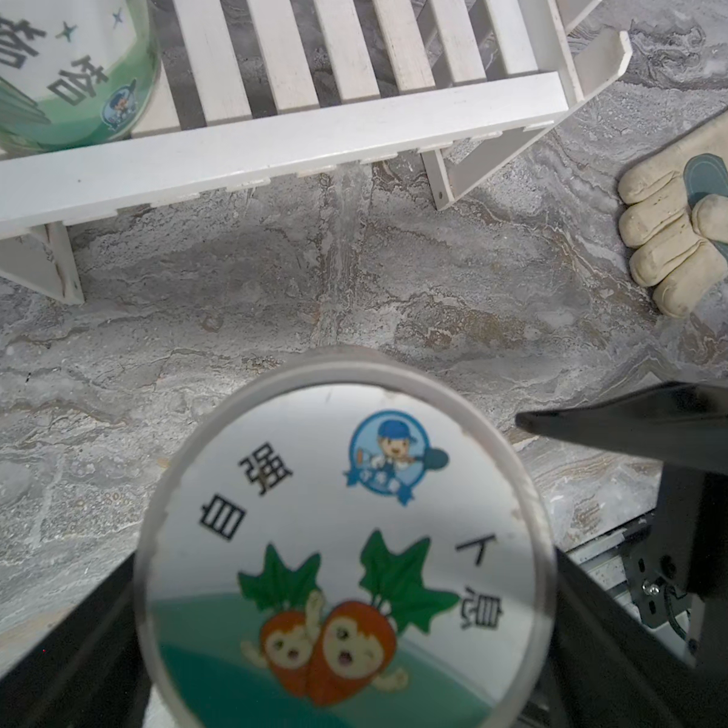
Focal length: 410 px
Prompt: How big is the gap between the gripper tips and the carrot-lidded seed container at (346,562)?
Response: 2.0 cm

